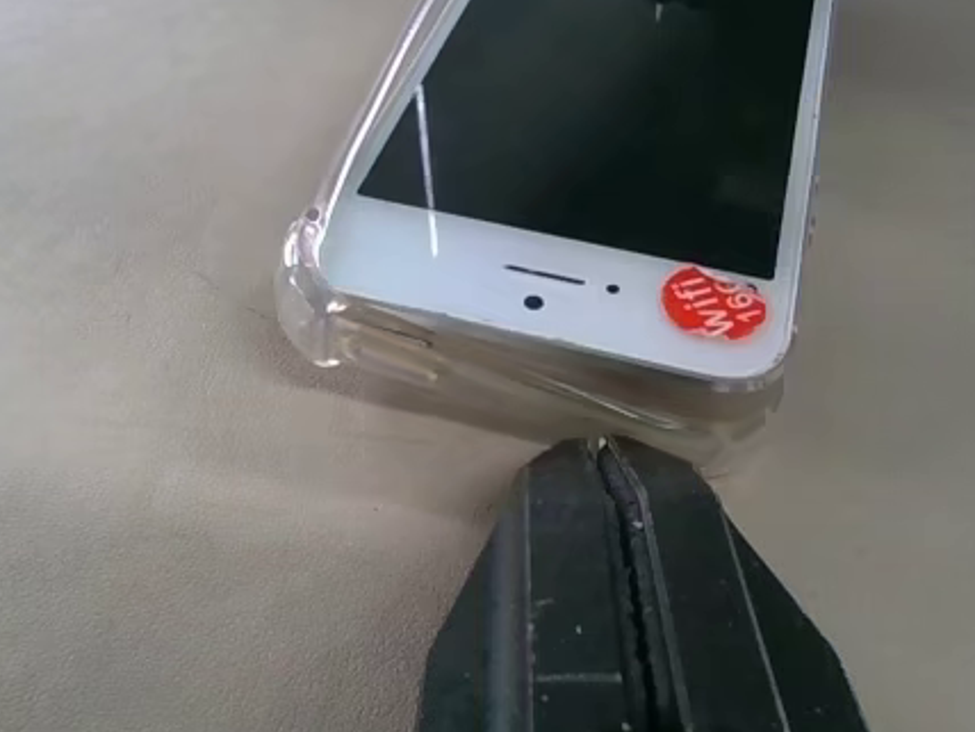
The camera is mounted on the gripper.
How long is the small red round sticker at (705, 304) physically? Use a full sentence.
The longest measurement of the small red round sticker at (705, 304) is around 0.012 meters.
At what distance from the camera does the small red round sticker at (705, 304) appear? Use a full sentence.
The distance between the camera and the small red round sticker at (705, 304) comes out to 0.103 meters.
